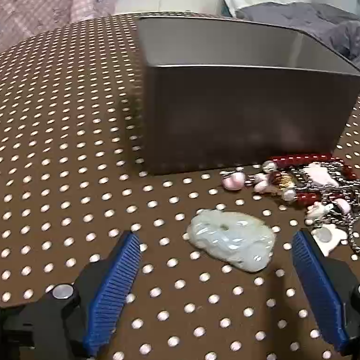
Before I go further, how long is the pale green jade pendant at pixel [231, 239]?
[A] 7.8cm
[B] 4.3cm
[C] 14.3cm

B

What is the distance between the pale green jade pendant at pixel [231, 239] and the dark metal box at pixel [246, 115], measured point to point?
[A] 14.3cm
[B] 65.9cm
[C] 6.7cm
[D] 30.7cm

C

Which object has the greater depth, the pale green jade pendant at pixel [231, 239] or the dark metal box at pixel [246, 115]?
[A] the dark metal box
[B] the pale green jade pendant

A

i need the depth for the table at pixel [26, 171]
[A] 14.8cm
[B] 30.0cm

A

